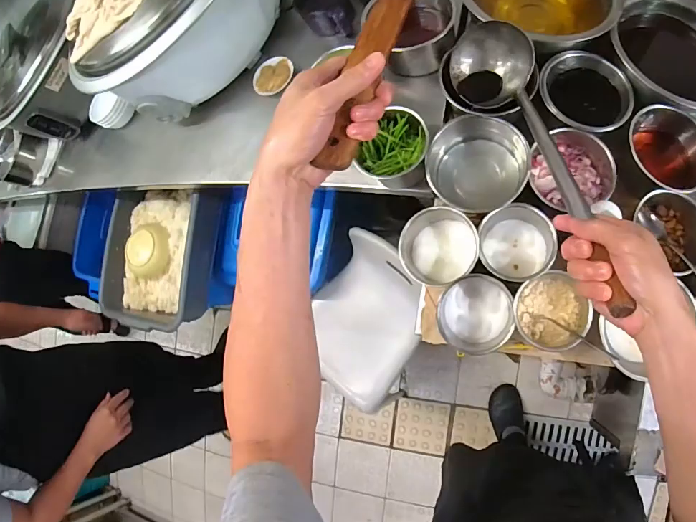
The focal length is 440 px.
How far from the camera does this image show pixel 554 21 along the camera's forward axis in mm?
695

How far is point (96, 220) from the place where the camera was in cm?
142.9

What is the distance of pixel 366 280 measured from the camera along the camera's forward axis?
1085mm

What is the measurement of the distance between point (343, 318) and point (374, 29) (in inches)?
29.50

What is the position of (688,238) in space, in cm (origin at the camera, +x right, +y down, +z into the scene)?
(56.9, -6.0, 58.8)

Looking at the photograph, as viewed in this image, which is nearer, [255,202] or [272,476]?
[272,476]

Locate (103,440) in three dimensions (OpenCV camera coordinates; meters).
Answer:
(-0.545, 0.343, 0.783)

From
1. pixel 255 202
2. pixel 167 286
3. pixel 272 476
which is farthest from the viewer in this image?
pixel 167 286

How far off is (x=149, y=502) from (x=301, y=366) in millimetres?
1851

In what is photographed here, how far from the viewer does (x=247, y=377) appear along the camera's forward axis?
38.3 cm

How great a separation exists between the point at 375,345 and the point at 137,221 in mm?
761

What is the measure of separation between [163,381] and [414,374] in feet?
2.733

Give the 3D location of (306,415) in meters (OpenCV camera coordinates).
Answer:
(-0.044, 0.144, 0.401)

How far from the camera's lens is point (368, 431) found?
4.837ft

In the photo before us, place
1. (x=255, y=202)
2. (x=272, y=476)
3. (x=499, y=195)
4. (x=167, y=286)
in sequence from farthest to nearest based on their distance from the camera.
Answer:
(x=167, y=286) > (x=499, y=195) > (x=255, y=202) > (x=272, y=476)

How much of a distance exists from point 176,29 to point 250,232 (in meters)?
0.481

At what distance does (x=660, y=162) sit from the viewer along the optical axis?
61.8 centimetres

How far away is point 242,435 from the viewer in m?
0.375

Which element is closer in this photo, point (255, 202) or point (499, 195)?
point (255, 202)

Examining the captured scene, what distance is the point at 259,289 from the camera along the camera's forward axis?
384mm

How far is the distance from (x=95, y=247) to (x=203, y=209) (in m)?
0.716

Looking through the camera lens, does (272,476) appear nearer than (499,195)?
Yes

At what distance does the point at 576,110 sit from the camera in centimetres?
62.8
